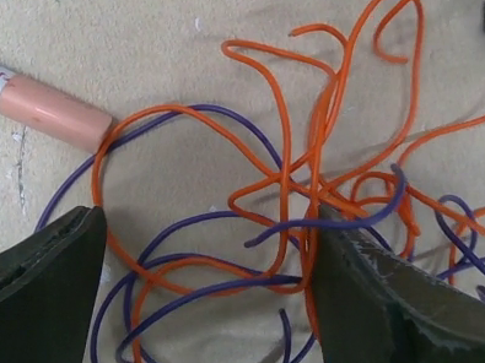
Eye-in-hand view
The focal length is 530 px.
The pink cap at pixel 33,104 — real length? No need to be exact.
0.03 m.
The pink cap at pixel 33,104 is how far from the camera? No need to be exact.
0.15 m.
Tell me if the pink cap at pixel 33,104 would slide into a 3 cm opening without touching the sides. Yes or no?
Yes.
